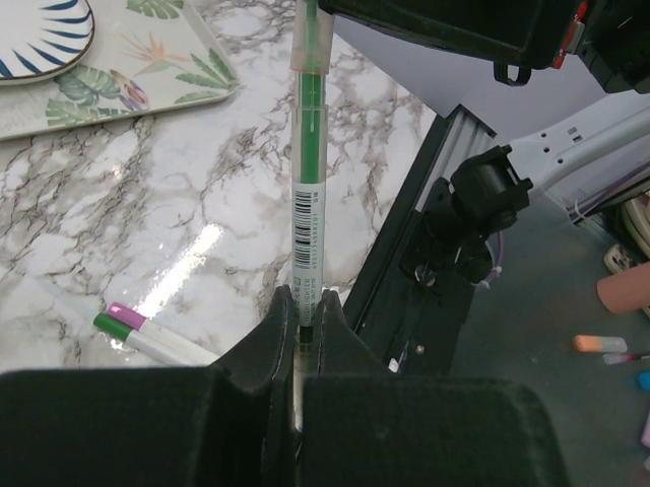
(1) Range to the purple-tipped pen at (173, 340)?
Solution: Roughly 34.3 cm.
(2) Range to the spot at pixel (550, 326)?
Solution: Roughly 58.7 cm.
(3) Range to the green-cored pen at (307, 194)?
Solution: Roughly 10.9 cm.
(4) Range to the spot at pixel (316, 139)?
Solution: Roughly 10.4 cm.
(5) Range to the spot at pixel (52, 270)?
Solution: Roughly 33.5 cm.
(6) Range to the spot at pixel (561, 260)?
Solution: Roughly 67.2 cm.
